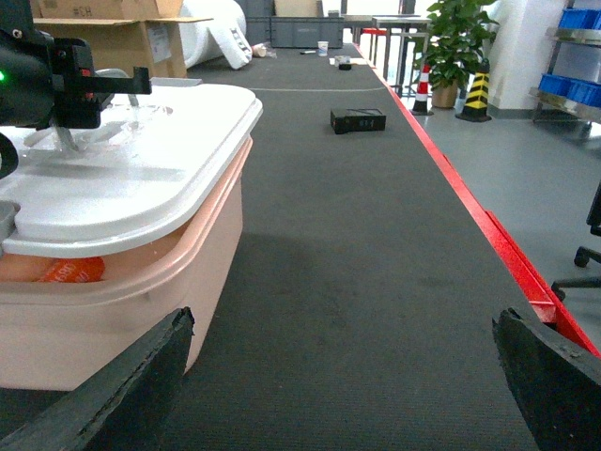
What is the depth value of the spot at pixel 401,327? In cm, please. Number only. 39.3
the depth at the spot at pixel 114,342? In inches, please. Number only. 10.3
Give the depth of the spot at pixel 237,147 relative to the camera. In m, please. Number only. 0.337
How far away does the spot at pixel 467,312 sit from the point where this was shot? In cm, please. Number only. 41.4
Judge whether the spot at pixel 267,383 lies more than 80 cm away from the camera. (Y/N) N.
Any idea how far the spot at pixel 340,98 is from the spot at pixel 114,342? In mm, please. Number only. 1237
